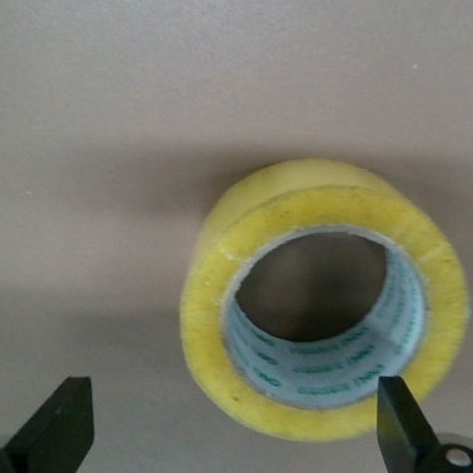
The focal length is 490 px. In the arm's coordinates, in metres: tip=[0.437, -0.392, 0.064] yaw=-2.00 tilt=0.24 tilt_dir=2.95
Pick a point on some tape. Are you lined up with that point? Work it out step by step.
Tape: pixel (300, 392)
Spot straight below the gripper: (236, 344)
Error right in the picture ≈ 0.025 m
Error up in the picture ≈ -0.029 m
Picture right, in the arm's axes = (cos(yaw), sin(yaw)) = (cos(-2.00), sin(-2.00)) = (-0.416, -0.909)
Picture up, in the arm's axes = (-sin(yaw), cos(yaw)) = (0.909, -0.416)
Move = error right × picture right + error up × picture up = 0.025 × (-0.416, -0.909) + (-0.029) × (0.909, -0.416) = (-0.037, -0.011) m
New position = tip + move = (0.437, -0.392) + (-0.037, -0.011) = (0.400, -0.403) m
Length of the move = √((-0.037)² + (-0.011)²) = 0.039 m
Lined up (within 0.02 m)? 0.039 ≥ 0.02, so no
